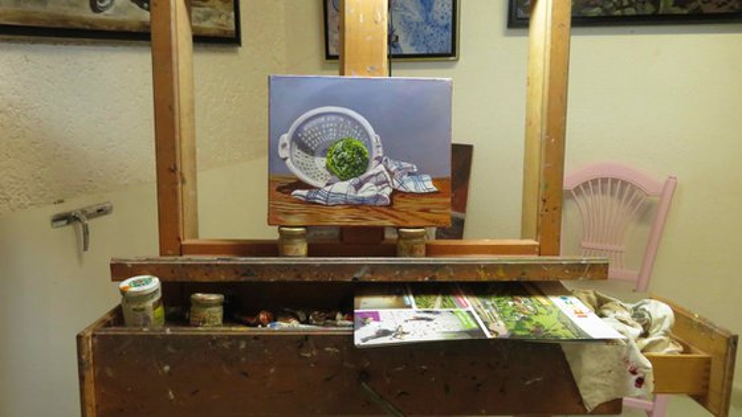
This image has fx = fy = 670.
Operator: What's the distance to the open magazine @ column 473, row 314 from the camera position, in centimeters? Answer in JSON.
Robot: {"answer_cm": 102.0}
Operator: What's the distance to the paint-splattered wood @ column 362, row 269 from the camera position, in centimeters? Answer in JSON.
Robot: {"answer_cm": 105.7}
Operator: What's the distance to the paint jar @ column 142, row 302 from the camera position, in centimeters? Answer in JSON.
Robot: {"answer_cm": 101.0}
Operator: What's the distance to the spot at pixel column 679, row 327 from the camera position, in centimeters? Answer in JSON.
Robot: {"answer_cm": 112.1}
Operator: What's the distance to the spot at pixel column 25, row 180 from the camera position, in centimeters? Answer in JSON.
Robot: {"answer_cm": 133.2}
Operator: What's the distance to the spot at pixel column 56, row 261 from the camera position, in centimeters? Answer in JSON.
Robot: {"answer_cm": 139.5}
